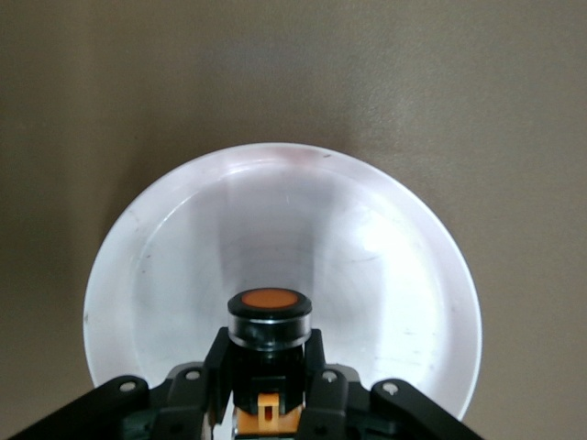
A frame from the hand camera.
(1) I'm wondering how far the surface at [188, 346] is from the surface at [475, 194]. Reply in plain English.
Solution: distance from the surface at [475, 194] to the surface at [188, 346] is roughly 16.2 cm
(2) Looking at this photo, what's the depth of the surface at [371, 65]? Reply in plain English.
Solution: The depth of the surface at [371, 65] is 16.1 cm.
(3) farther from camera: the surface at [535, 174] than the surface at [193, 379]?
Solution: yep
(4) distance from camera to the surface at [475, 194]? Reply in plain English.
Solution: The surface at [475, 194] lies at roughly 16.8 cm from the camera.
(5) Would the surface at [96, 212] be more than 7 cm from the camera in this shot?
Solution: yep
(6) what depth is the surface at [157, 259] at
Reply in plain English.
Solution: The camera sees the surface at [157, 259] at a depth of 17.6 cm.
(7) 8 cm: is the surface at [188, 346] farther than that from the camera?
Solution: yep
